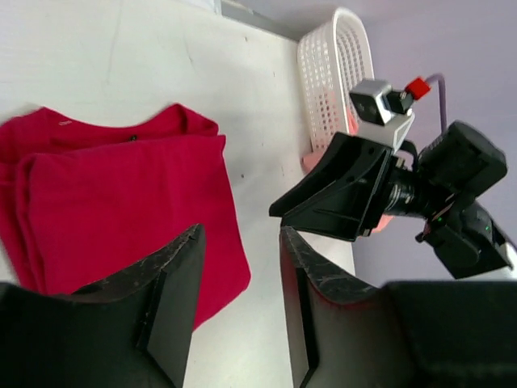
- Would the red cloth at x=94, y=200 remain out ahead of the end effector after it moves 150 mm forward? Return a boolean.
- False
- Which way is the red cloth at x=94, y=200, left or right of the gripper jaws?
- Left.
